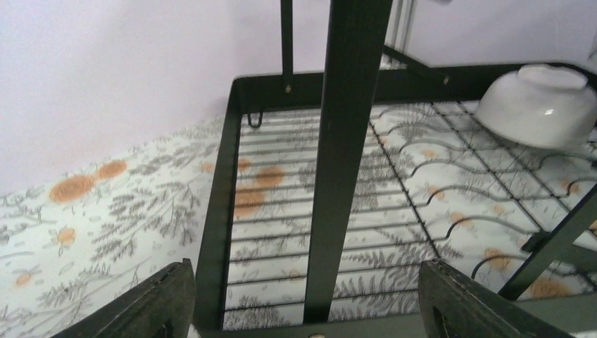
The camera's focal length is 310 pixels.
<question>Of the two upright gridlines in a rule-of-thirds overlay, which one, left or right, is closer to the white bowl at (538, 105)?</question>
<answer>Right.</answer>
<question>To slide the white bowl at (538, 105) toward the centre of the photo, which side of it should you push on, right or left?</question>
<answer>Right.</answer>
